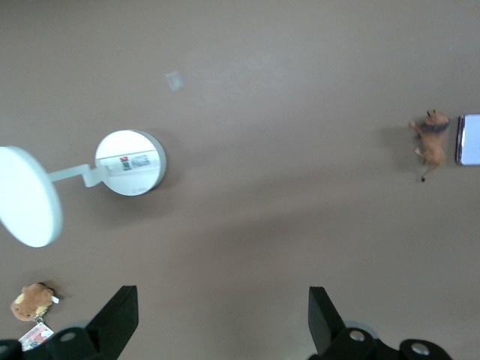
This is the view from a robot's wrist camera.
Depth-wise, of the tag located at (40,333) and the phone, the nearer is the phone.
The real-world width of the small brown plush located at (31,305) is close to 59 mm.
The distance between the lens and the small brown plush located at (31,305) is 583 mm.
